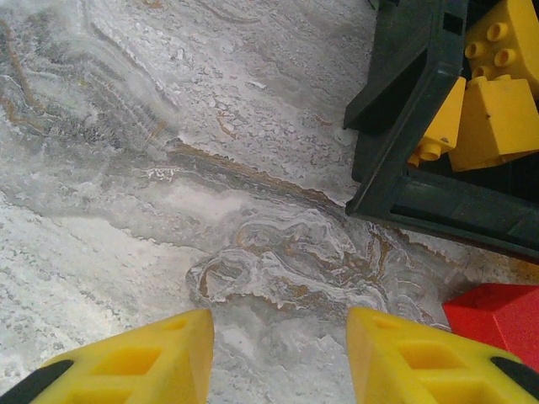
Query: Because of the red brick at pixel column 497, row 316, which side of the frame is the safe lane, left or right?
Result: left
Query: Quick one, camera's view: which side of the red brick at pixel column 497, row 316 is farther from the gripper, left or right?
Result: right
